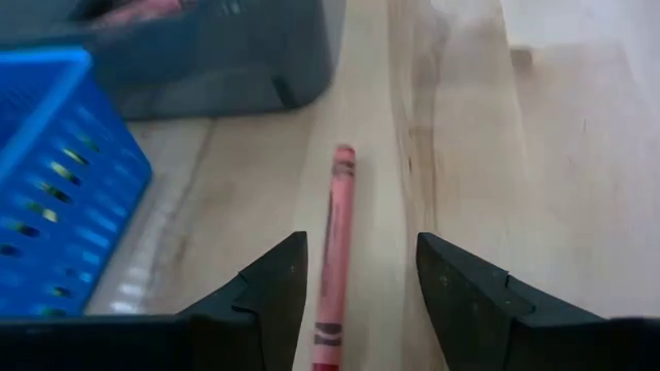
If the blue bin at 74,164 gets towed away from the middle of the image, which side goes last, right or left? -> right
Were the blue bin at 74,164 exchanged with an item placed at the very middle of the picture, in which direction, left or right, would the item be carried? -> left
